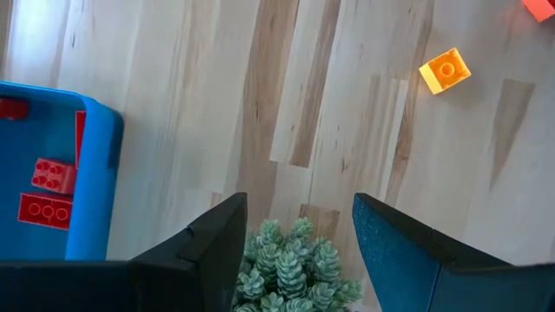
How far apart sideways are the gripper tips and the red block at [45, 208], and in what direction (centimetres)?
left by 27.1 cm
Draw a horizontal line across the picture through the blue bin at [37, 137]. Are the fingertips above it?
no
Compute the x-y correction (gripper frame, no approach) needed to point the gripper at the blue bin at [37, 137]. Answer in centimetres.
left by 30.1 cm, down by 3.4 cm
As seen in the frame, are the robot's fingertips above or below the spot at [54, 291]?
above
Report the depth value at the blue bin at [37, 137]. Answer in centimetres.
approximately 33.3 cm
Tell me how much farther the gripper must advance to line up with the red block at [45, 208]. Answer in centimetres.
approximately 17.4 cm
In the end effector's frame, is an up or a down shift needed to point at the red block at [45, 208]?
down
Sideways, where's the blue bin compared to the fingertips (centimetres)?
left by 30.1 cm
